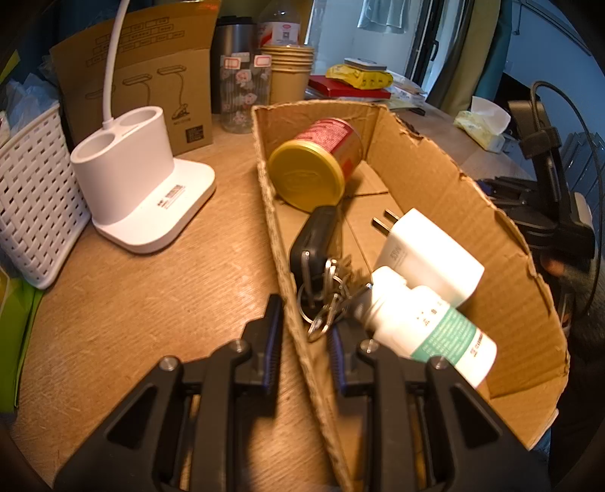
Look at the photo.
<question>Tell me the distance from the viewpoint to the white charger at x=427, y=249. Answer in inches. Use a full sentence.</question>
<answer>The white charger at x=427, y=249 sits 4.3 in from the camera.</answer>
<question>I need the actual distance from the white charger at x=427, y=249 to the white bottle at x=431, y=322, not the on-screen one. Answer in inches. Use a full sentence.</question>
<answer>The distance from the white charger at x=427, y=249 to the white bottle at x=431, y=322 is 1.6 in.</answer>
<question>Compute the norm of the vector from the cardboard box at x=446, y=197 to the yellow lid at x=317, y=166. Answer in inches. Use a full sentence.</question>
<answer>The estimated distance from the yellow lid at x=317, y=166 to the cardboard box at x=446, y=197 is 3.7 in.</answer>
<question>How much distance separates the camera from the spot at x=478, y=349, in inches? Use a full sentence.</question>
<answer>Measured from the camera, the spot at x=478, y=349 is 2.7 in away.</answer>
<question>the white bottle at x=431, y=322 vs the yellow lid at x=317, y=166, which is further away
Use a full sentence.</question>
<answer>Checking the white bottle at x=431, y=322 against the yellow lid at x=317, y=166, the farther from the camera turns out to be the yellow lid.</answer>
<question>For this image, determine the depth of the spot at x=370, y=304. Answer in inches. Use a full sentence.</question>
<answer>The z-distance from the camera to the spot at x=370, y=304 is 3.9 in.</answer>
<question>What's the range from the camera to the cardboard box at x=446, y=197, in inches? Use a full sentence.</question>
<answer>The distance from the camera to the cardboard box at x=446, y=197 is 5.4 in.</answer>
